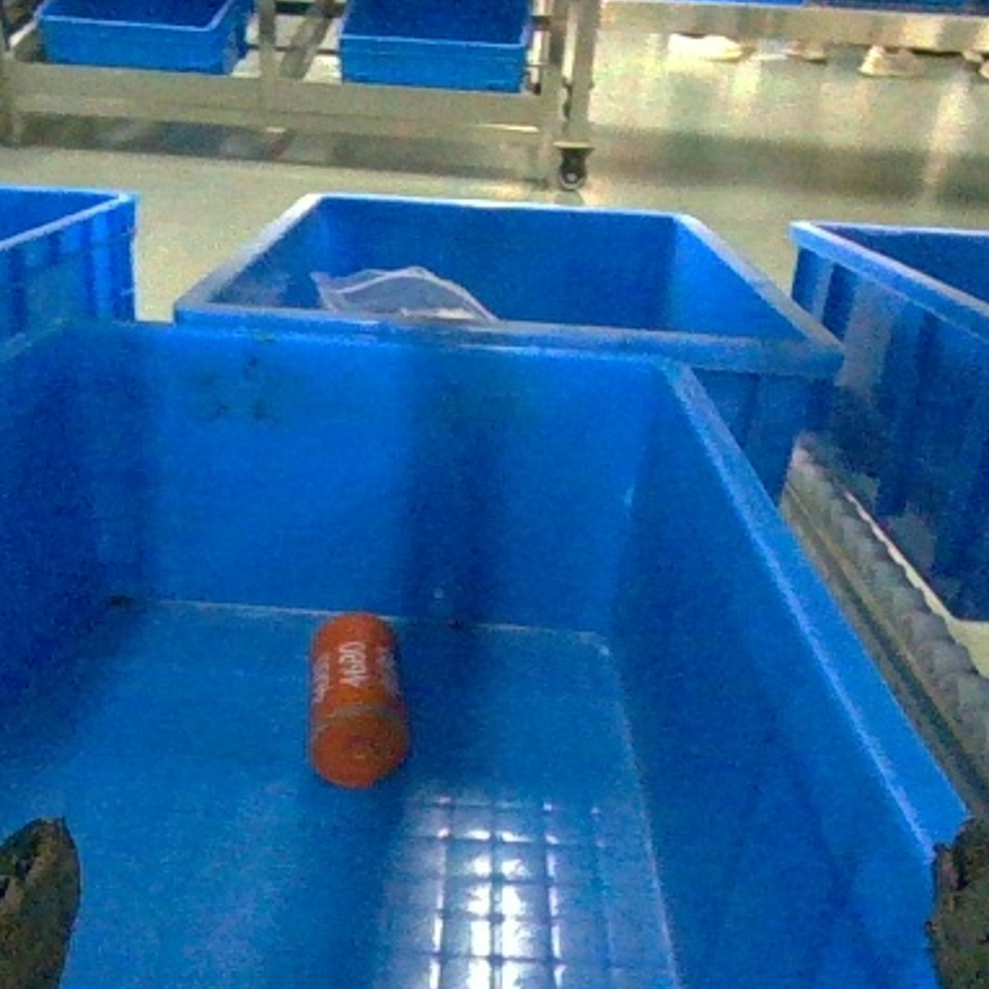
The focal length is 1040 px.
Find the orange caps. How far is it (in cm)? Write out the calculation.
Location: (355, 700)
Endpoints: (311, 701), (405, 701)
Size in the image = 405 − 311 = 94 px
True size ≈ 4.2 cm
Distance = focal length × true size ÷ size in the image = 1040 × 4.2 ÷ 94 = 46.5 cm
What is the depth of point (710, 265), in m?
0.784
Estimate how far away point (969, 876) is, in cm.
9.3
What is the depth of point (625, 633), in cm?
53.4
